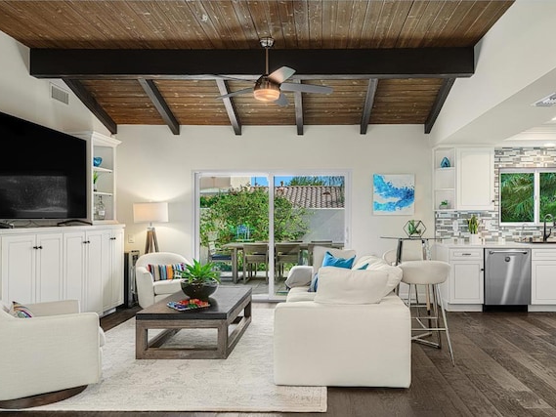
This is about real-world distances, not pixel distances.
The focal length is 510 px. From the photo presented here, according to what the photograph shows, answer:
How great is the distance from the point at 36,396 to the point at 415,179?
5732 mm

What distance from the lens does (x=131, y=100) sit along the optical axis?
6.79 metres

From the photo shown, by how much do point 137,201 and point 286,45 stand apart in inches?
139

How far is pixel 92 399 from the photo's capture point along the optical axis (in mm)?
3434

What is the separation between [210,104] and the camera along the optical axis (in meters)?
6.87

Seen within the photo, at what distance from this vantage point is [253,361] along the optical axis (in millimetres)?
4344

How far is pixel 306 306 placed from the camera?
377 cm

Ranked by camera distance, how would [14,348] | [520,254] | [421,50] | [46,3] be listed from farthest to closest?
1. [520,254]
2. [421,50]
3. [46,3]
4. [14,348]

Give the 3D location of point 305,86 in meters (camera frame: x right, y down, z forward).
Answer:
(0.26, -1.15, 4.77)

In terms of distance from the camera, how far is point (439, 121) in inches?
272

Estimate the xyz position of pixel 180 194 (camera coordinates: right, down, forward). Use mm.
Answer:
(-1466, -205, 7593)

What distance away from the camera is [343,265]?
560 cm

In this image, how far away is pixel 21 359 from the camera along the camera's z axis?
329 cm

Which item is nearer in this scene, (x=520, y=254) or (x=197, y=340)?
(x=197, y=340)

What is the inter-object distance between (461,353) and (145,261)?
3999mm

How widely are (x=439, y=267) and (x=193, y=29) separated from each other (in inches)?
127

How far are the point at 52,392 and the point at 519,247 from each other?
5.74m

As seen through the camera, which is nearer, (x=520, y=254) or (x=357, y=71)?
(x=357, y=71)

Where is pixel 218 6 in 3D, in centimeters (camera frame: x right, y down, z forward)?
(-52, -175, 439)

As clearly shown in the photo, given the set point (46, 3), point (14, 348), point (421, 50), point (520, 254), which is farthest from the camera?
point (520, 254)

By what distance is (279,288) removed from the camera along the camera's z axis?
7.57 metres

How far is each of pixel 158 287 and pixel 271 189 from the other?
93.4 inches

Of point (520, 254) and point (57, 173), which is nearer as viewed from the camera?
point (57, 173)
